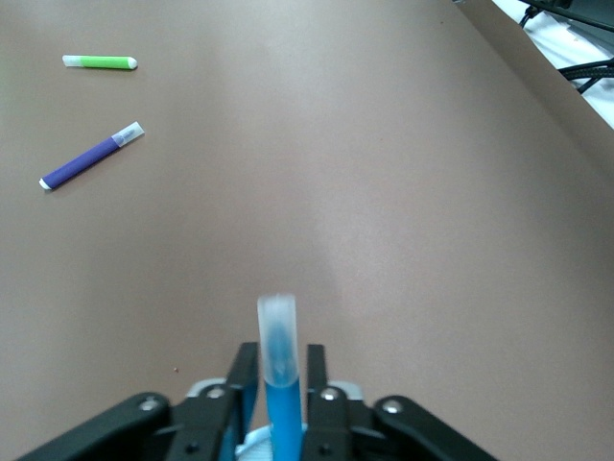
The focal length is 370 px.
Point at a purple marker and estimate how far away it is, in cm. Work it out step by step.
Location: (71, 168)
Opposite edges: (42, 186), (140, 127)
Size in the image = √((140 − 42)² + (186 − 127)²) = 114 px
True size ≈ 13.1 cm
Distance from the camera = focal length × true size ÷ size in the image = 370 × 13.1 ÷ 114 = 42.5 cm
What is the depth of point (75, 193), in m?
0.43
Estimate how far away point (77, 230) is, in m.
0.40
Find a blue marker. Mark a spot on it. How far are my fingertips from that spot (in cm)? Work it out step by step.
Where the fingertips would meet: at (284, 367), depth ≈ 16.4 cm
Blue marker: at (280, 415), depth ≈ 14.3 cm
Forward = object depth − fingertip depth = 14.3 − 16.4 = -2.1 cm
Right of the fingertips ≈ 0.0 cm
Down from the fingertips ≈ 1.1 cm
Total distance = √(forward² + right² + down²) = √((-2.1)² + 0.0² + 1.1²) = 2.4 cm
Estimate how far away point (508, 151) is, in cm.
35.2
